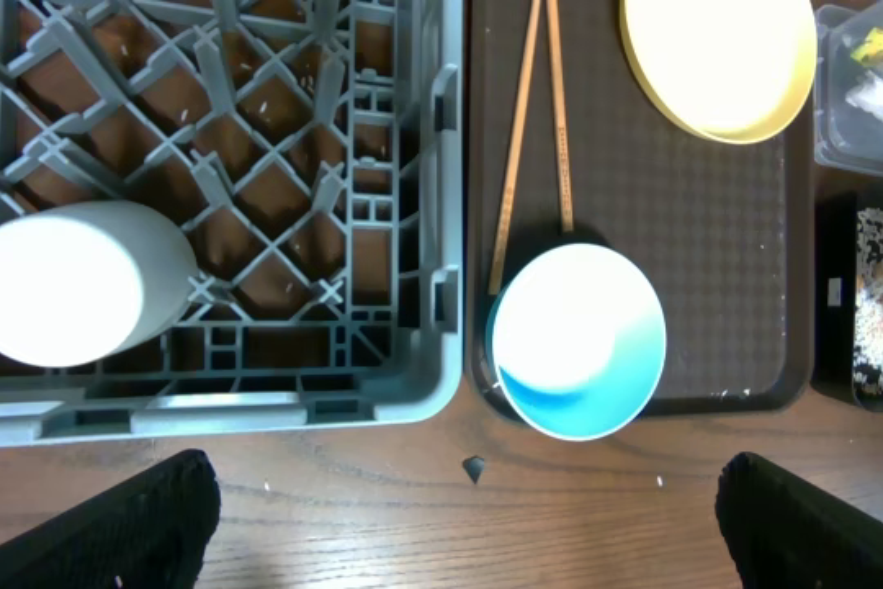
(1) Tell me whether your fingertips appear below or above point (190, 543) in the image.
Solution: above
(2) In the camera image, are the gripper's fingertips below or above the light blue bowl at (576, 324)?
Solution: below
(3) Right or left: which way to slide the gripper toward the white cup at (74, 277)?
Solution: left
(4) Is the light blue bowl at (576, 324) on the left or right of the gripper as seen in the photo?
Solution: right
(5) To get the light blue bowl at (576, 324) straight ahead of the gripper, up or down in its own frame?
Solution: down
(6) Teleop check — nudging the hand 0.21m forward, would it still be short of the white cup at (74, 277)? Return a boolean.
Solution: false
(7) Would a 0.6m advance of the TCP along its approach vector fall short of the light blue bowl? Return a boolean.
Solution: false
